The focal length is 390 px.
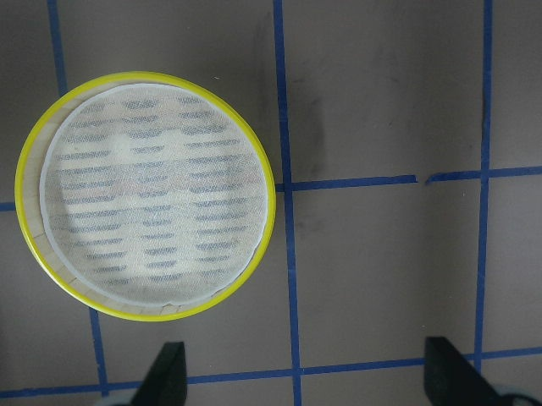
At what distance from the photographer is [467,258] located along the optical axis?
48.7cm

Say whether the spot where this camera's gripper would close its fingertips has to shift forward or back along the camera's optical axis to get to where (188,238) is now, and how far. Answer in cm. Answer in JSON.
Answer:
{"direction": "forward", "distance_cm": 22.7}

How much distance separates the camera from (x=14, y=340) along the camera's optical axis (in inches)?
18.89

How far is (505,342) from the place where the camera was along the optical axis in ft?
1.671

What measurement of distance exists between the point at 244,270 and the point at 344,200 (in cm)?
16.0

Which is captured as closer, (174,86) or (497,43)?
(174,86)

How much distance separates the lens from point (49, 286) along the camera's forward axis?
470 millimetres

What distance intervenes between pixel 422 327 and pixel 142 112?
1.374ft

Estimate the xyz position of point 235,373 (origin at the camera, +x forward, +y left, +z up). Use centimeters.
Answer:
(50.0, 5.1, -22.2)

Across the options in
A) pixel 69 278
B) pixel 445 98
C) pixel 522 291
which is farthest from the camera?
pixel 522 291

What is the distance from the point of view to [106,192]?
378mm

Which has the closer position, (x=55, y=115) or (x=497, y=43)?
(x=55, y=115)

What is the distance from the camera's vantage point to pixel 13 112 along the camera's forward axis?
1.431 feet

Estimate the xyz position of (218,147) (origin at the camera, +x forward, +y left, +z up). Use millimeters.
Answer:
(369, 55, 50)

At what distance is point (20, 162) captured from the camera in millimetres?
340

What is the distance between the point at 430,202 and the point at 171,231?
0.304 metres

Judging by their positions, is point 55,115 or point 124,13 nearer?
point 55,115

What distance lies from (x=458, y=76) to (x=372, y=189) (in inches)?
6.35

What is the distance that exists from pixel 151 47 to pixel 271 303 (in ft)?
1.078

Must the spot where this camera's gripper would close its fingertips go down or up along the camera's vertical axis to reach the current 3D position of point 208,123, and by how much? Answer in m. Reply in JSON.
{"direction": "up", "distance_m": 0.132}

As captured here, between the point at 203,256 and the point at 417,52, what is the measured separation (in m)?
0.327

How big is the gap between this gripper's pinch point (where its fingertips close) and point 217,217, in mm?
238

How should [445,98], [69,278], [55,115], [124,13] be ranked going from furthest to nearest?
1. [445,98]
2. [124,13]
3. [69,278]
4. [55,115]

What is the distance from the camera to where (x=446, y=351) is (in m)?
0.131

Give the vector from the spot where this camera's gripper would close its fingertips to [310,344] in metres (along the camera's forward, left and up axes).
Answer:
(0.338, -0.033, -0.124)

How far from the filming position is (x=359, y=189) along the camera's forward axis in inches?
18.35

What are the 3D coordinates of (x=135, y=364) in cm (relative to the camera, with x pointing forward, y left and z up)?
(49.2, 17.8, -20.8)
